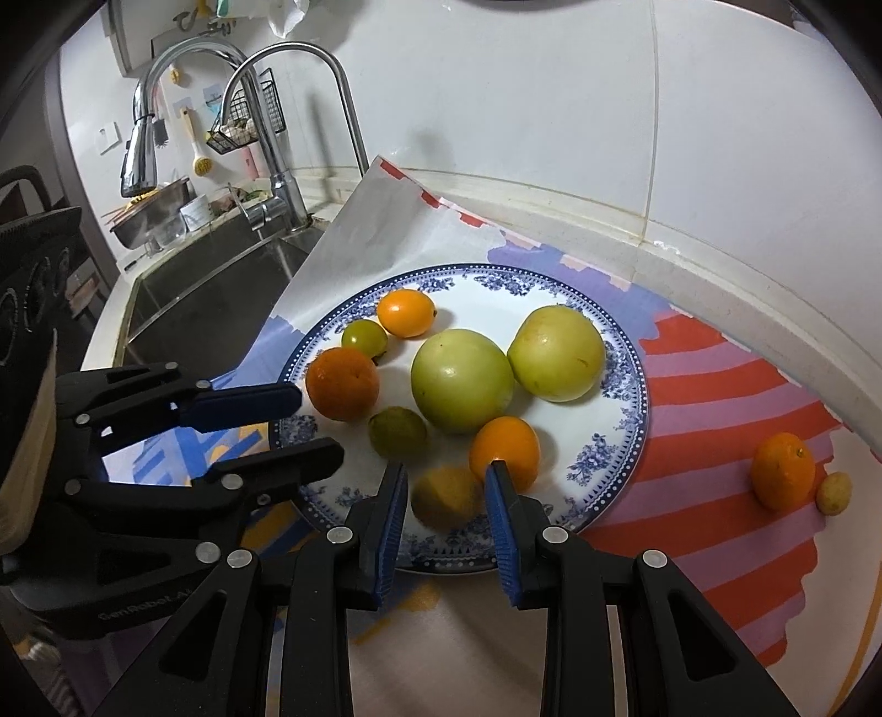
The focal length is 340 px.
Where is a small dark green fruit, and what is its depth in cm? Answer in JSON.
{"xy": [397, 432], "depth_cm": 15.2}
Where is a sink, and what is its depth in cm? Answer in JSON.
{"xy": [210, 292], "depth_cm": 42.8}
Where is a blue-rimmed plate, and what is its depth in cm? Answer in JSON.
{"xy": [623, 441], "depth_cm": 14.7}
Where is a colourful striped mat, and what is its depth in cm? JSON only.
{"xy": [706, 397], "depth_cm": 16.5}
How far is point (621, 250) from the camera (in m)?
0.221
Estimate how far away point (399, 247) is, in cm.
31.2
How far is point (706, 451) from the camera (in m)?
0.143
